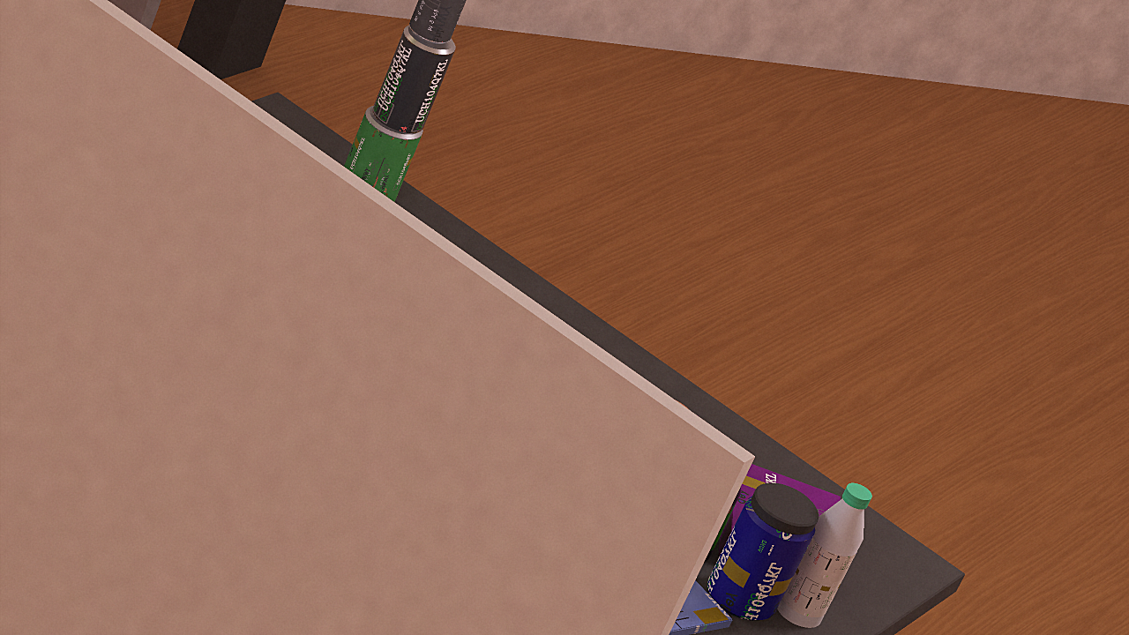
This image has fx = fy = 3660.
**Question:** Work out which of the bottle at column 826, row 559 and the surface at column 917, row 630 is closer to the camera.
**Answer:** The bottle at column 826, row 559.

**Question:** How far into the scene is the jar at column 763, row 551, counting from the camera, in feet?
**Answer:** 13 ft.

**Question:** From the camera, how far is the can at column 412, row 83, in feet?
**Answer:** 14 ft.

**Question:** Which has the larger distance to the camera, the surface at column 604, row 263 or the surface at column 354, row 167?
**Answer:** The surface at column 604, row 263.

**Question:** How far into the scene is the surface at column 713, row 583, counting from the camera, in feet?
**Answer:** 13 ft.

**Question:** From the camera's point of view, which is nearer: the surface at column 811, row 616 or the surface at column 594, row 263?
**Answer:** The surface at column 811, row 616.

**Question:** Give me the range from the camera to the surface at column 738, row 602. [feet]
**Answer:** 13 ft.

